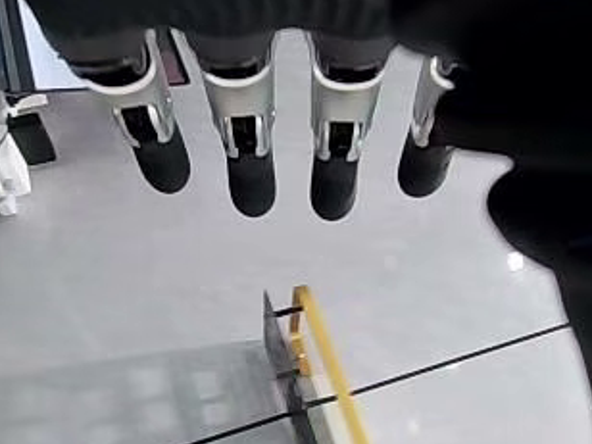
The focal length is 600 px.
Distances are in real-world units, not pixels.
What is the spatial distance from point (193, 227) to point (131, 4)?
71.9cm

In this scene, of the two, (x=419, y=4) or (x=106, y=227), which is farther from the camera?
(x=106, y=227)

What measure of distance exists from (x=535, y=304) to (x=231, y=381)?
0.405 metres

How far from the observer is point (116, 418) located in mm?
626

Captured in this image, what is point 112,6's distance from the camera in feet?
0.244

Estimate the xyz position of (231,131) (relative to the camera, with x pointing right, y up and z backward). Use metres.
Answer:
(-0.016, 0.022, -0.151)

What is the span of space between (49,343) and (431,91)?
648 millimetres

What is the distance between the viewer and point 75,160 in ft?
2.730

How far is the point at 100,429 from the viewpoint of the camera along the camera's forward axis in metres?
0.617

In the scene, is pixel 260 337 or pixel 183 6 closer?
pixel 183 6

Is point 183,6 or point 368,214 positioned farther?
point 368,214

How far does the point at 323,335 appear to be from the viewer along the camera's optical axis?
2.036 feet

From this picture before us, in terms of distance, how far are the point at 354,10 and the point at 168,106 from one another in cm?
9.0

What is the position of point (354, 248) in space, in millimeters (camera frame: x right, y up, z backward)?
(79, -37, -787)

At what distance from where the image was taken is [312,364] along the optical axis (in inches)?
24.22

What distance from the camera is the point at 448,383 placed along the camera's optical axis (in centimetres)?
68.9

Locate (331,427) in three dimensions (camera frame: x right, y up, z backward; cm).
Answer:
(3.5, -20.3, -56.4)

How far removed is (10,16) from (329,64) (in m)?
0.747

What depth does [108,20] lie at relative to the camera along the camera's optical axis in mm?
76

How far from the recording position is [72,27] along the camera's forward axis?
0.256 feet

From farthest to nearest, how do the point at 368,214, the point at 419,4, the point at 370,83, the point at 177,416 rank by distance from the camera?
the point at 368,214 → the point at 177,416 → the point at 370,83 → the point at 419,4

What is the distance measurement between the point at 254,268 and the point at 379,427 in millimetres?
252

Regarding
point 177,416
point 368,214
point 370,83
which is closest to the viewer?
point 370,83
